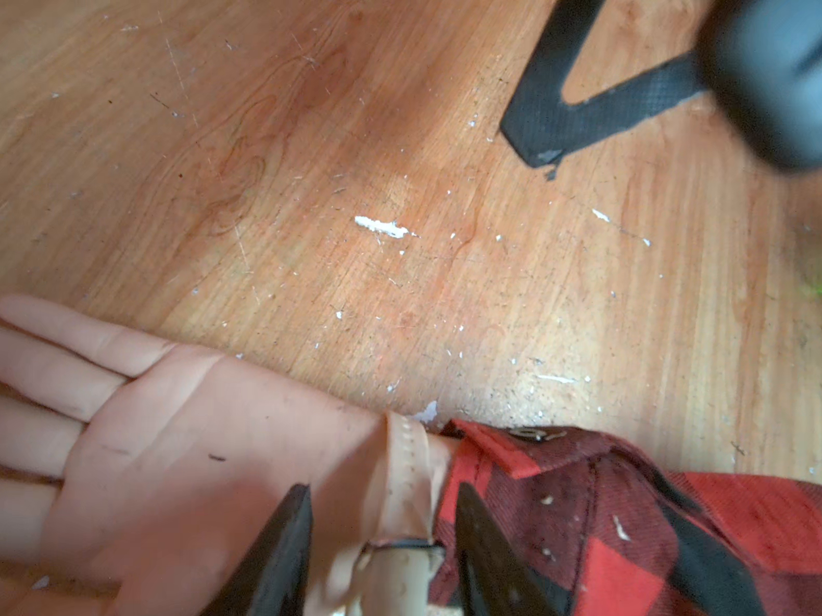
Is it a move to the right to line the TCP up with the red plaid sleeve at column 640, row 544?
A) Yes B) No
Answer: A)
